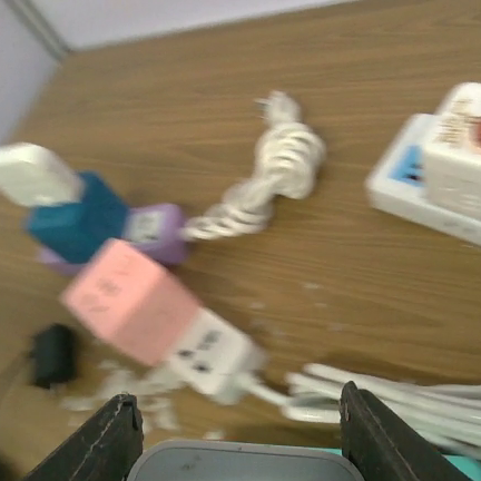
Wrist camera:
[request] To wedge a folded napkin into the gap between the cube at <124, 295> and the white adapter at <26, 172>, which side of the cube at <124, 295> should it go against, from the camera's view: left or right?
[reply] Left
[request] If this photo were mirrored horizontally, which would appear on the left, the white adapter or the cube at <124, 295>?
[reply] The cube
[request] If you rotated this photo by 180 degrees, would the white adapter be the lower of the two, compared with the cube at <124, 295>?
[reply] Yes
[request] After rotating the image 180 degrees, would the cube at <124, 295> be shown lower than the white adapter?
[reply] No
